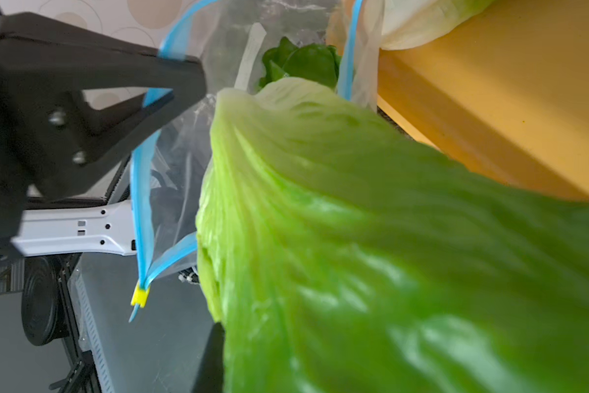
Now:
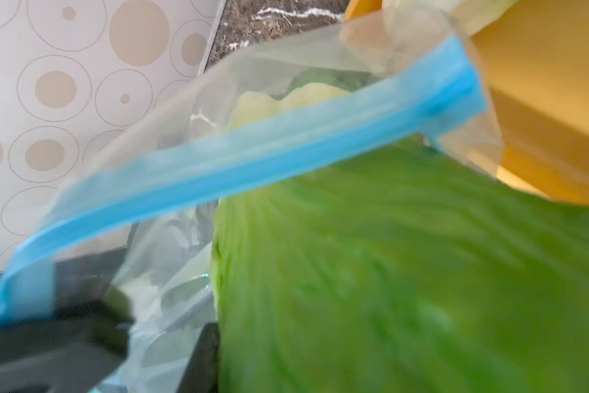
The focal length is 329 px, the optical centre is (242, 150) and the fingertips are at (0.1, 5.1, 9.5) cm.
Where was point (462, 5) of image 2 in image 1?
[419, 13]
